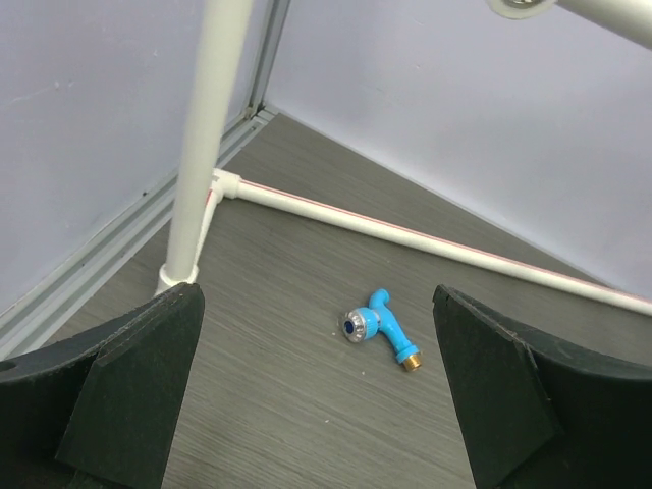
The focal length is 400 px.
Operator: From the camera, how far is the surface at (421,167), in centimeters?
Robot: 76 centimeters
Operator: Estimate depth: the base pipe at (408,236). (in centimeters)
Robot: 60 centimeters
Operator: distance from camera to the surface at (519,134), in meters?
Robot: 0.67 meters
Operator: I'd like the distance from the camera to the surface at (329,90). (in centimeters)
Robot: 72 centimeters
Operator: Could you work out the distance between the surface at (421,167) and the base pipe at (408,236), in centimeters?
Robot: 22 centimeters
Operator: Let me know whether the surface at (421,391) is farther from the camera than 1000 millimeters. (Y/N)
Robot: N
